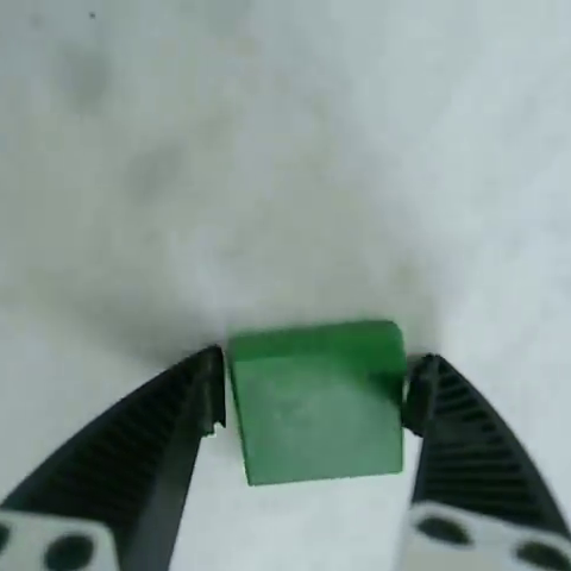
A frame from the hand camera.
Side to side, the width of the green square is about 3.6 centimeters.
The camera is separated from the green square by 11.6 centimeters.
